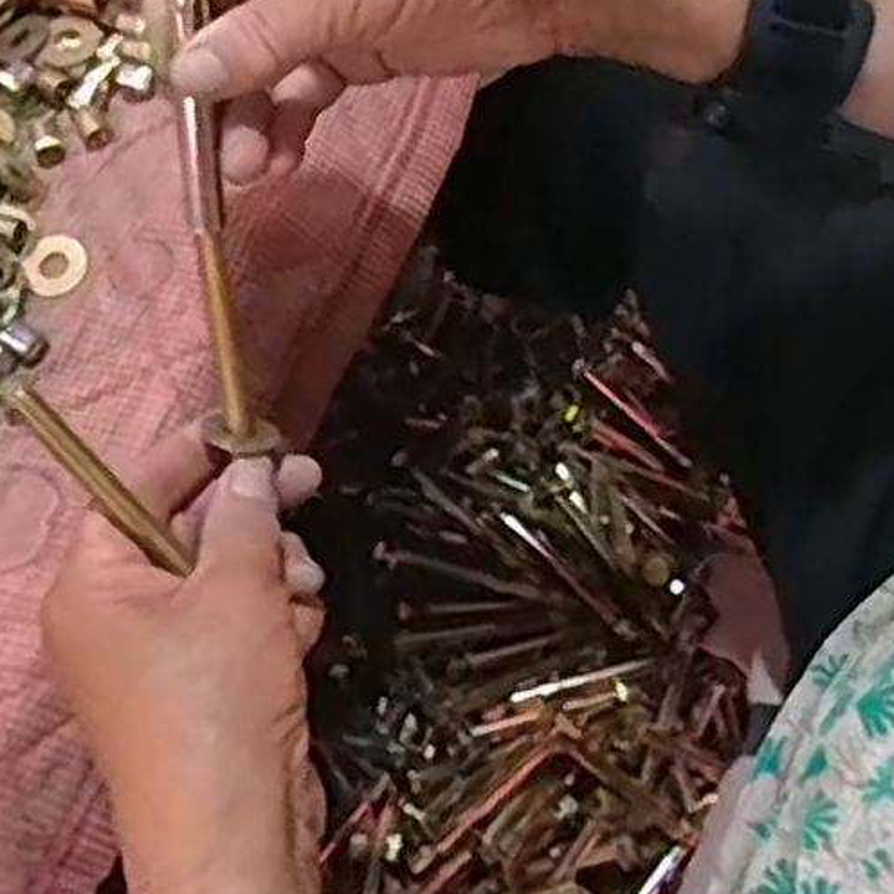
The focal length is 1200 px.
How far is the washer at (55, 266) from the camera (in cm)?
44.5
